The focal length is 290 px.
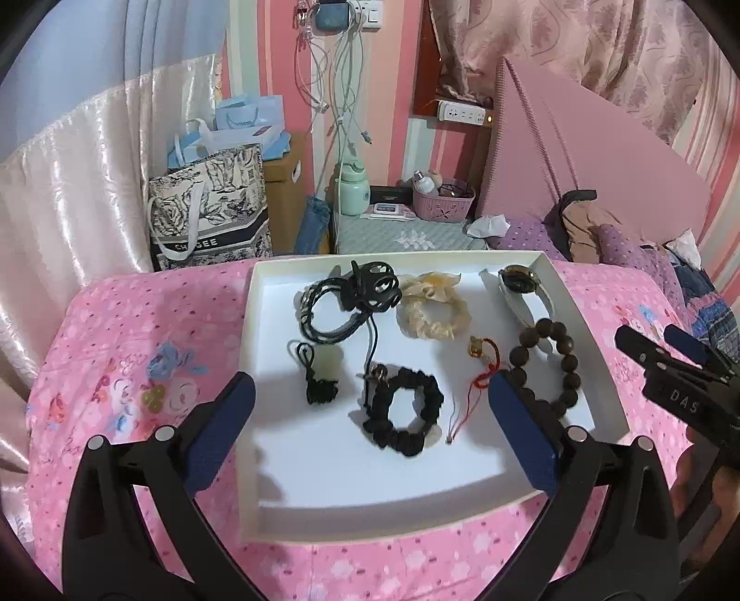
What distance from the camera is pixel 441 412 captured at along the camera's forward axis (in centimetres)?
20.8

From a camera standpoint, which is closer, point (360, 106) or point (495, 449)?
point (495, 449)

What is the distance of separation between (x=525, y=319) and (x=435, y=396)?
134 mm

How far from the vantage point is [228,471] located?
165 millimetres

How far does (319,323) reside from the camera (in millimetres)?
254

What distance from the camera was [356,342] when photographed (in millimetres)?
245

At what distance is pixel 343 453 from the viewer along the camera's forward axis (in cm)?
18.5

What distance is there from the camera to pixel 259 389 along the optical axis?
211 millimetres

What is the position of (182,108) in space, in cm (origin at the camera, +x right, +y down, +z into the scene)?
(-51.8, -51.7, 54.1)

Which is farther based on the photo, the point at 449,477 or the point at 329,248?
the point at 329,248

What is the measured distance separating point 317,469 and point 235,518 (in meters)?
0.077

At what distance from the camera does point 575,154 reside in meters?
0.673

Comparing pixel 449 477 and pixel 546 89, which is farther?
pixel 546 89

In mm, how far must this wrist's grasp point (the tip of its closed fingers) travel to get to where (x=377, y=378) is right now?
91

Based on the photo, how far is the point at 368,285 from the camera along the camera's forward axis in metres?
0.247

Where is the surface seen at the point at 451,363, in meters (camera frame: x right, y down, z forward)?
(0.071, 0.060, 0.236)

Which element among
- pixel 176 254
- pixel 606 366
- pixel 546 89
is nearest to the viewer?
pixel 606 366

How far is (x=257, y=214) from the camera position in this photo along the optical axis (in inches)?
20.41

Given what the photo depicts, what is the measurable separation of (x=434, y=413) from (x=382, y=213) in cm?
74.9

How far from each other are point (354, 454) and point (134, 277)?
1.112ft

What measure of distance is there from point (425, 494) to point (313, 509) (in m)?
0.080

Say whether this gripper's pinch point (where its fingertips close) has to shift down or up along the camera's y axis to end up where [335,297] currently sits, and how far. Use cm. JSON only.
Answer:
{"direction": "up", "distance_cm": 3.2}

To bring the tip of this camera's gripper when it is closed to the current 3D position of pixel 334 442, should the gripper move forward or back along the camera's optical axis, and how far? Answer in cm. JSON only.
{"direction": "forward", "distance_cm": 5.9}

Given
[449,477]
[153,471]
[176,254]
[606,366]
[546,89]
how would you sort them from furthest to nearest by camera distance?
[546,89]
[176,254]
[606,366]
[449,477]
[153,471]

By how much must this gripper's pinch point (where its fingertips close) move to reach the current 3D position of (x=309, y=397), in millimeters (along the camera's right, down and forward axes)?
(-45, 42, 71)

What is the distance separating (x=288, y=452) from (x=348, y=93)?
82.6 cm

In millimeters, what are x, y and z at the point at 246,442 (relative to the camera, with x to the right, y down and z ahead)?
(-86, 103, 167)
